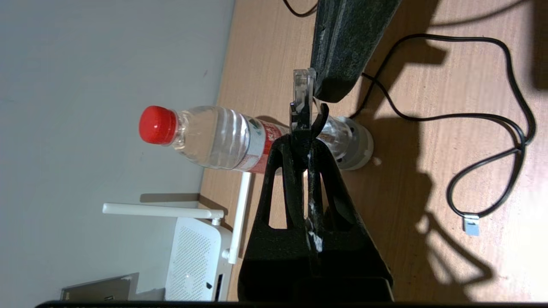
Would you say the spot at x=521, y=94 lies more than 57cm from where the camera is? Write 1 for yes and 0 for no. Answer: 0
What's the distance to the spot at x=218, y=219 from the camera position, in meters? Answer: 0.451m
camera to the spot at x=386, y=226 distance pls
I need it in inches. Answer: 12.0in
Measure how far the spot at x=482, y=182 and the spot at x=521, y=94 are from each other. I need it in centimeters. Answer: 8.3cm
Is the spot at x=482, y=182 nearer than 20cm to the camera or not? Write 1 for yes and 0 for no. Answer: 0
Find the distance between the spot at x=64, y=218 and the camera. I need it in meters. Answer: 0.379m
